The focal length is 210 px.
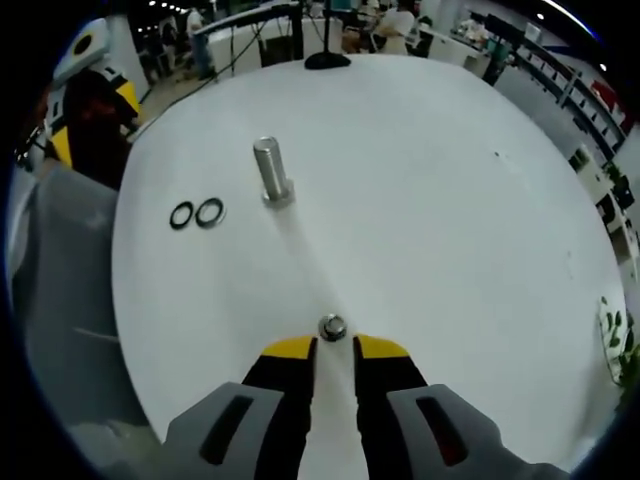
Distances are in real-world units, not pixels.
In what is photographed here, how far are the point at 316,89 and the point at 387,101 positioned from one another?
12.6 centimetres

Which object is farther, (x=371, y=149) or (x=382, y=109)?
(x=382, y=109)

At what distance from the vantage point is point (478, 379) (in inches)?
4.92

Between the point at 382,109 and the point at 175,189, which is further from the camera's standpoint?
the point at 382,109

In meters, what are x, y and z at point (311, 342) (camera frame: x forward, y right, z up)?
(0.096, -0.008, -0.049)

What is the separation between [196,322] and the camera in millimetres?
147

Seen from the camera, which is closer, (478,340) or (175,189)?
(478,340)

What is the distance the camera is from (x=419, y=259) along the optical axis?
0.571 ft

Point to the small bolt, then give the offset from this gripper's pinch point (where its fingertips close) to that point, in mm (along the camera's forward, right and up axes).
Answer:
(333, 327), offset (19, 1, 1)

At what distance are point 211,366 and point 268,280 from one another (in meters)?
0.090

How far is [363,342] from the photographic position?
0.096 meters

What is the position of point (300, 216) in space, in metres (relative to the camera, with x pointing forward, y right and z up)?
(0.190, -0.024, 0.025)

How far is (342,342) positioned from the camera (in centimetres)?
14.6

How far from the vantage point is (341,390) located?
130mm

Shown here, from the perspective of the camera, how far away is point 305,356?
0.082 metres

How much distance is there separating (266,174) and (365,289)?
121 mm

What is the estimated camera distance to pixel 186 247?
0.176 meters

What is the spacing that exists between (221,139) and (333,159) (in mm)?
165
